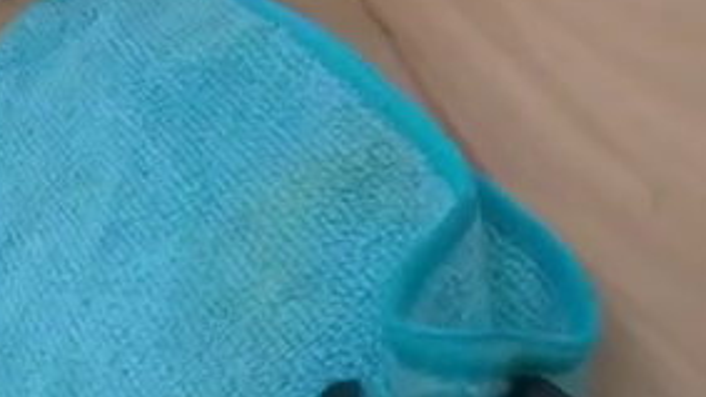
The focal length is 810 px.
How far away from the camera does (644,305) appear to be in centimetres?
12.1

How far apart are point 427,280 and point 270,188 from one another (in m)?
0.040

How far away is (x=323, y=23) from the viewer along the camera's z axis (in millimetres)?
180

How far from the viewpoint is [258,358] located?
141 millimetres

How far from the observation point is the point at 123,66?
0.194m

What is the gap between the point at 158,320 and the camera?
0.155 meters

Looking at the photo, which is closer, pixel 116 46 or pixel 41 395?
pixel 41 395

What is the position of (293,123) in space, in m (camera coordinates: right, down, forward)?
(-0.012, -0.015, 0.163)

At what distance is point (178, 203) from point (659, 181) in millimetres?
93

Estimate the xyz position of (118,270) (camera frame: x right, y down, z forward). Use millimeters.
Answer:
(-48, 15, 165)

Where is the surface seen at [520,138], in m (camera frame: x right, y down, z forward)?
(0.030, -0.010, 0.145)

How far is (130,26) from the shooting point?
0.654 feet

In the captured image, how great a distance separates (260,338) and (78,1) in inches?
4.55

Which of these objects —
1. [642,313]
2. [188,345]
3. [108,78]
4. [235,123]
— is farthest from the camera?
[108,78]

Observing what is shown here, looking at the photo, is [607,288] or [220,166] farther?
[220,166]

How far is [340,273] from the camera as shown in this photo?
142mm

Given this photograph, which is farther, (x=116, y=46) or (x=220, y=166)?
(x=116, y=46)

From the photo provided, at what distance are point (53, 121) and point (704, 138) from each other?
0.144m

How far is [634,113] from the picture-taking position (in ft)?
0.452

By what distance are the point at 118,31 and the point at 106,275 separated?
0.066 metres

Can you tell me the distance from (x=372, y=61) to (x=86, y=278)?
7.4 centimetres

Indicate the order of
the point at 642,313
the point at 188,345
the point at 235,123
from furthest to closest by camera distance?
1. the point at 235,123
2. the point at 188,345
3. the point at 642,313

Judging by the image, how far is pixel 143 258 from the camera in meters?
0.164
